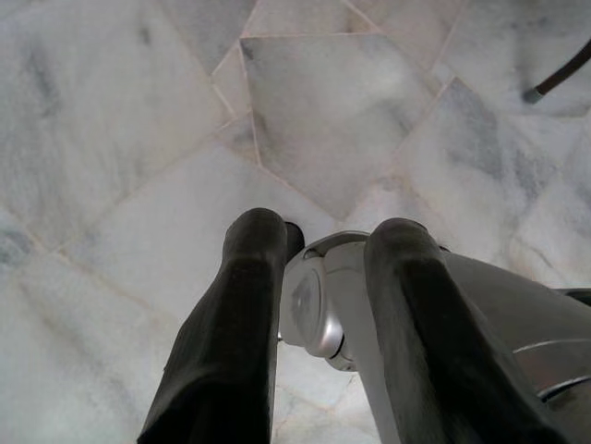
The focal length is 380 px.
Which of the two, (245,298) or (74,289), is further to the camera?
(74,289)

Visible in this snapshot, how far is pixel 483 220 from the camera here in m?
0.689

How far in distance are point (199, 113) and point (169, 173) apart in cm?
11.0

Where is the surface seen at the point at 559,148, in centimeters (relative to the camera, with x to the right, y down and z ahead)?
(49.5, -13.7, 71.2)

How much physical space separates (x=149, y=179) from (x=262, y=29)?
31.4 cm

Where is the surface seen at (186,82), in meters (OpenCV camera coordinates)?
(-0.184, -0.225, 0.615)

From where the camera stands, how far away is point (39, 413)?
1.952 feet

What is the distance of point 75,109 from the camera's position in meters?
0.597

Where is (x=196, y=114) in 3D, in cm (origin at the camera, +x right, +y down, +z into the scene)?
(-16.9, -17.4, 61.7)

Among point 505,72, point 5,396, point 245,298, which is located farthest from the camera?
point 505,72

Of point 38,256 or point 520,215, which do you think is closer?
point 38,256

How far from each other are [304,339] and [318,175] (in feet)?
1.301

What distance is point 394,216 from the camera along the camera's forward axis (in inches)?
26.04

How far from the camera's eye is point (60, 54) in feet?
1.944

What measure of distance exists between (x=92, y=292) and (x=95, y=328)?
0.192 ft

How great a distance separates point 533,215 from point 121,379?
0.786 metres

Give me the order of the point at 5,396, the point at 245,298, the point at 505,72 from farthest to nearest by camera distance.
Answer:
the point at 505,72 → the point at 5,396 → the point at 245,298

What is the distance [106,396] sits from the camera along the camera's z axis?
23.90 inches

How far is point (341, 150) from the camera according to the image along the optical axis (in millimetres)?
649

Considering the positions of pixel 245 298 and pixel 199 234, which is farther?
pixel 199 234

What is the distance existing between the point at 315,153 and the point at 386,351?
0.577 metres

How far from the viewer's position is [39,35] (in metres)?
0.588

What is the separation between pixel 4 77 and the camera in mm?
583
